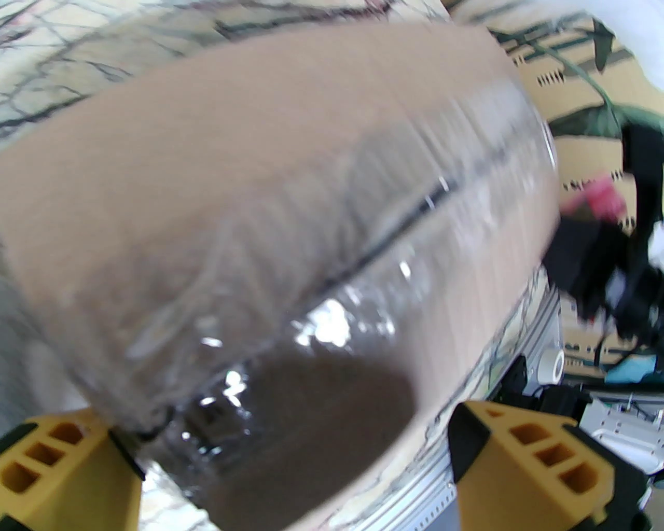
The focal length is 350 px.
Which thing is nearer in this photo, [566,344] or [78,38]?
[78,38]

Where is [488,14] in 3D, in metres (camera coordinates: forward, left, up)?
(0.414, -0.329, 0.422)

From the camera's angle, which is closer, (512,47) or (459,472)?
(459,472)

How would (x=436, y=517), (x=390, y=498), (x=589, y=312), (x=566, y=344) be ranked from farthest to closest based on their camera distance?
(x=566, y=344)
(x=436, y=517)
(x=390, y=498)
(x=589, y=312)

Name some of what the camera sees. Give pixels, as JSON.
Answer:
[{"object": "box", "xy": [259, 181]}]

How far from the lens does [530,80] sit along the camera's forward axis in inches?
16.73

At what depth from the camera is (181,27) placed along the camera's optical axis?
228 millimetres

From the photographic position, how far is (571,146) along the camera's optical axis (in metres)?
0.420

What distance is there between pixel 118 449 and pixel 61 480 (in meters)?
0.026

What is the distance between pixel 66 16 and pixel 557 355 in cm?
82.2

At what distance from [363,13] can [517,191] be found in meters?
0.318

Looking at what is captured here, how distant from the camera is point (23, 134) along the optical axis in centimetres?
16.9

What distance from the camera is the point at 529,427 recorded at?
2.68 inches

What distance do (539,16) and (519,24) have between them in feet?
0.159

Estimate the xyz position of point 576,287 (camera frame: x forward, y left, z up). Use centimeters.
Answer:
(16.9, -18.1, -2.1)

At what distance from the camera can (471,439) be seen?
0.250 ft

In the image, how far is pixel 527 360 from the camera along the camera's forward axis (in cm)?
46.7

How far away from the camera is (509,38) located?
1.355ft
